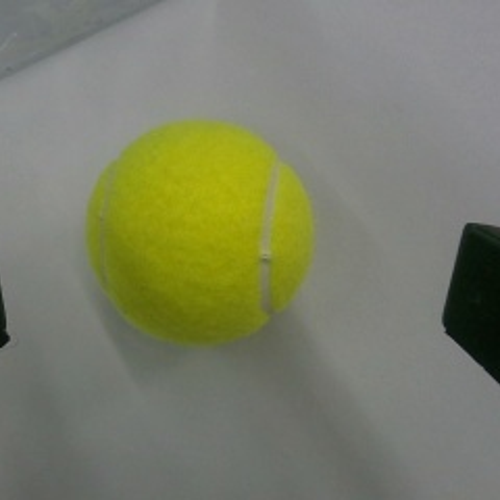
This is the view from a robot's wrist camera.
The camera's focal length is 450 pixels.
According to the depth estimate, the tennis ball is 0.108 m from the camera.
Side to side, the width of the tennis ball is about 0.059 m.
